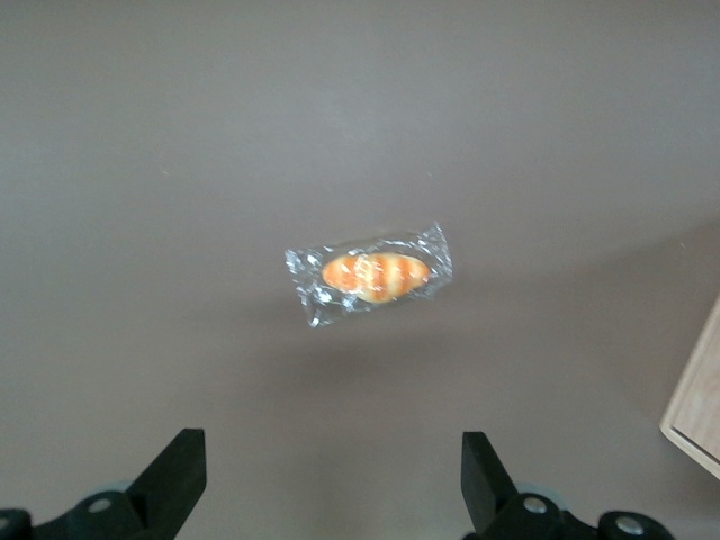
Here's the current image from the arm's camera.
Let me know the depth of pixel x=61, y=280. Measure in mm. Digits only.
553
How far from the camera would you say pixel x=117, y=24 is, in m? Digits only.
0.503
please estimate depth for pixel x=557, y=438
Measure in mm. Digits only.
615
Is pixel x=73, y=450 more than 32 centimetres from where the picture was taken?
Yes.
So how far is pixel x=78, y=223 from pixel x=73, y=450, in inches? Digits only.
12.3
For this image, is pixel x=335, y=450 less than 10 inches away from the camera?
No.
